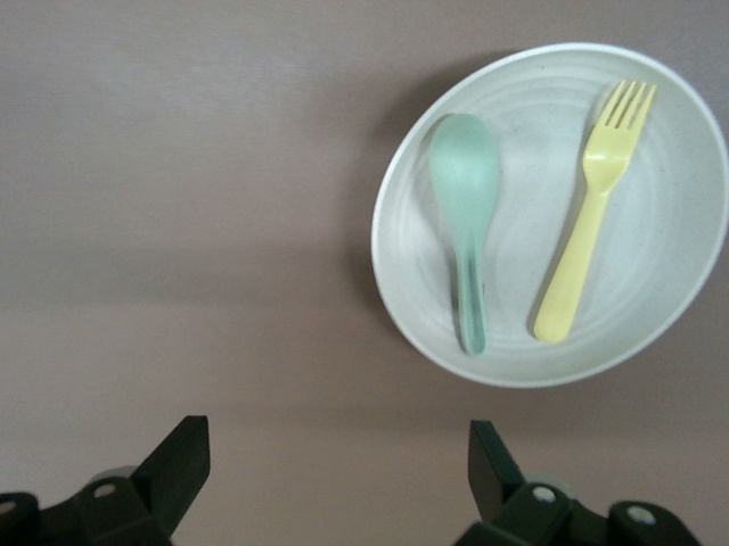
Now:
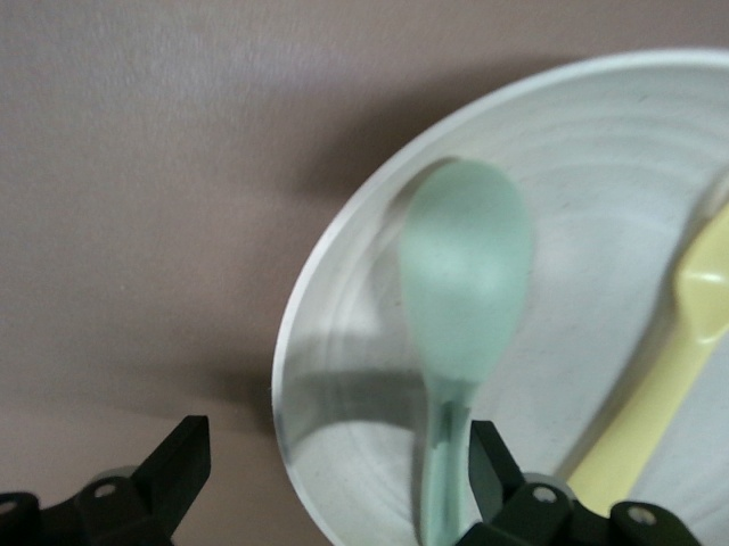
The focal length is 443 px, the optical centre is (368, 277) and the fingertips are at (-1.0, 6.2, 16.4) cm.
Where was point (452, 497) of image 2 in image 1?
[477, 312]
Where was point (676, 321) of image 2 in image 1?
[586, 186]
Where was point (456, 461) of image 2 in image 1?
[476, 289]
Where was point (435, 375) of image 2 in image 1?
[458, 231]
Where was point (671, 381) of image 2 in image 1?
[589, 221]
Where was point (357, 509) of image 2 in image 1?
[423, 326]
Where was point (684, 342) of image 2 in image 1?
[592, 197]
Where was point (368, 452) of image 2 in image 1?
[426, 293]
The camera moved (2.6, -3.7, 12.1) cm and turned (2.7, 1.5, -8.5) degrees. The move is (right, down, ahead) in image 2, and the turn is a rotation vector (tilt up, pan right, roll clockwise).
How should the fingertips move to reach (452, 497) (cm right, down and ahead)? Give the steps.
Same point in image 1: (477, 312)
Lens distortion: small
With the camera's turn undone = (477, 312) rotated by (-2.7, -1.5, 8.5) degrees = (457, 348)
Disparity in y = 348 - 497 = -149 px
Pixels from centre = 348 - 277 = 71 px
Depth = (focal length · move down - pixels from centre · move ahead) / disparity = (443 · (-3.7) - 71 · 12.1) / (-149) = (-1639.1 - 859.1) / (-149) = -2498.2 / (-149) = 16.8 cm
Right of the camera = (x - centre x) · depth / focal length = (452 - 368) · 16.8 / 443 = 3.2 cm
Down from the camera = (y - centre y) · depth / focal length = (497 - 277) · 16.8 / 443 = 8.3 cm
From the fingertips = (right, down, depth) - fingertips = (3.2, 8.3, 16.8) - (-1.0, 6.2, 16.4) = (4.2, 2.1, 0.4) cm
Is that point where the fingertips would close? no
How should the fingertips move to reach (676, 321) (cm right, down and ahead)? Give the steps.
Same point in image 1: (586, 186)
Lens distortion: small
With the camera's turn undone = (586, 186) rotated by (-2.7, -1.5, 8.5) degrees = (580, 240)
Disparity in x = 580 - 676 = -96 px
Pixels from centre = 580 - 368 = 212 px
Depth = (focal length · move right - pixels from centre · move ahead) / disparity = (443 · 2.6 - 212 · 12.1) / (-96) = (1151.8 - 2565.2) / (-96) = -1413.4 / (-96) = 14.7 cm
Right of the camera = (x - centre x) · depth / focal length = (676 - 368) · 14.7 / 443 = 10.2 cm
Down from the camera = (y - centre y) · depth / focal length = (321 - 277) · 14.7 / 443 = 1.5 cm
From the fingertips = (right, down, depth) - fingertips = (10.2, 1.5, 14.7) - (-1.0, 6.2, 16.4) = (11.2, -4.7, -1.7) cm
Is that point where the fingertips would close? no
